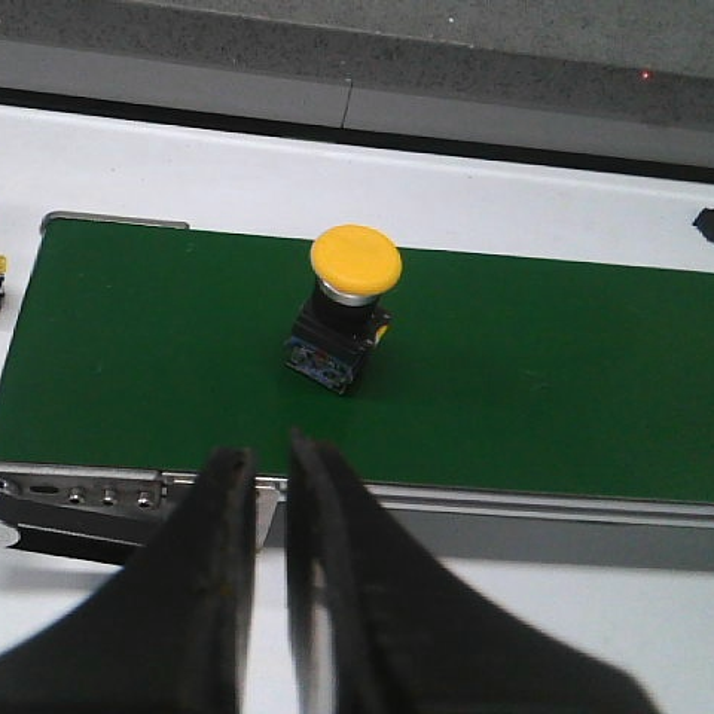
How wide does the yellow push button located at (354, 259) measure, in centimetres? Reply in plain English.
The real width of the yellow push button located at (354, 259) is roughly 3.7 centimetres.
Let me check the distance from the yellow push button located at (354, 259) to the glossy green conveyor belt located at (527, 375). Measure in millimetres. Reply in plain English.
Measured point to point, the yellow push button located at (354, 259) and the glossy green conveyor belt located at (527, 375) are 128 millimetres apart.
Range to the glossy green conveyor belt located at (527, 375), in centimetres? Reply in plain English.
The range from the camera to the glossy green conveyor belt located at (527, 375) is 36.7 centimetres.
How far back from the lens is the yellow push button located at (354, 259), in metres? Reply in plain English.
The range from the camera to the yellow push button located at (354, 259) is 0.297 metres.
